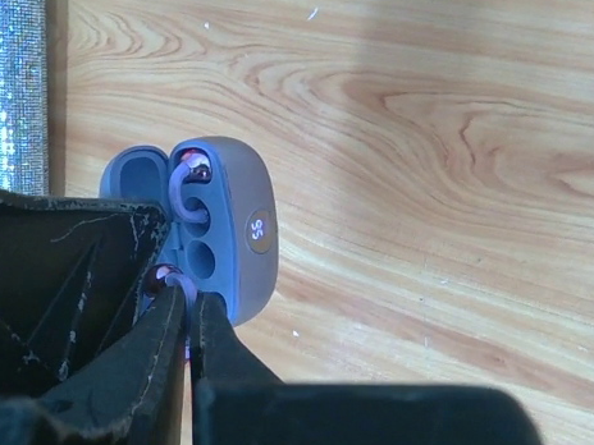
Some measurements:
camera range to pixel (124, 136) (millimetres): 348
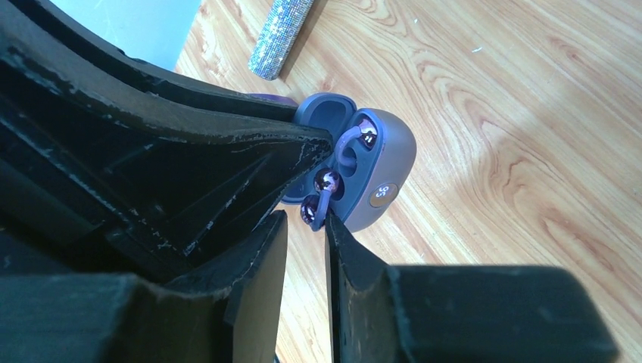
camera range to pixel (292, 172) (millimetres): 136
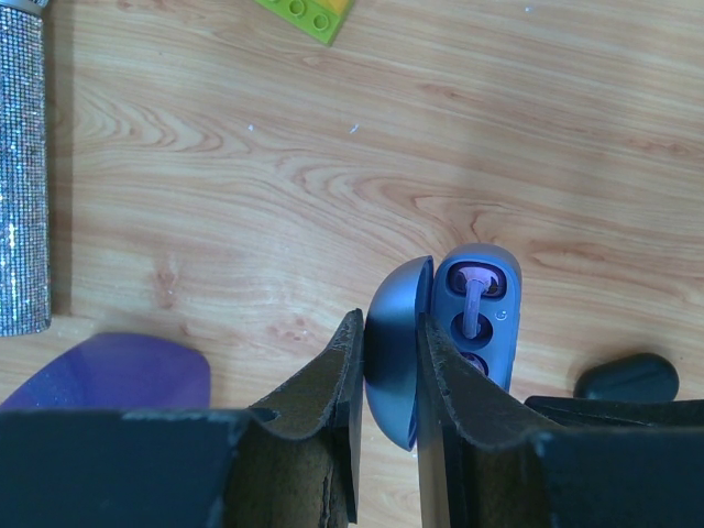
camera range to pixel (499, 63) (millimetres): 282
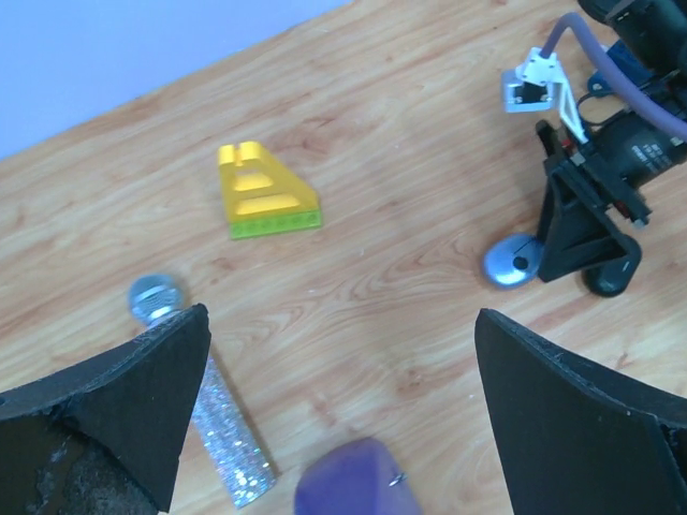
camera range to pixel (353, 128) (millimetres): 519
